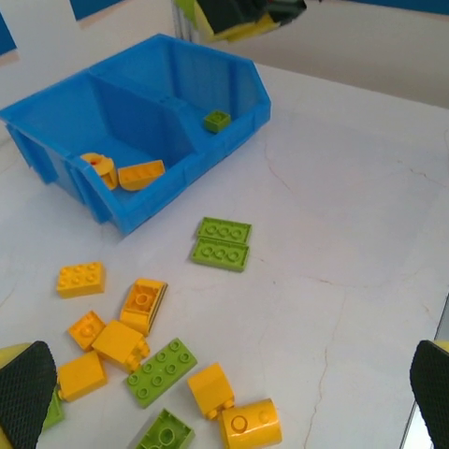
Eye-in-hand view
The lateral and vertical move bringing the gripper in line with the green brick at (x=169, y=365) is 0.055 metres to the left and 0.198 metres down.
The lateral move that lines the hand up with the orange-yellow brick at (x=119, y=343) is 0.102 metres to the left.
Moving straight along its axis, the tool tip reaches the level of the orange-yellow brick at (x=119, y=343) after 0.191 metres.
The forward offset of the green brick at (x=169, y=365) from the gripper's fingertips along the tool axis is 0.185 metres.
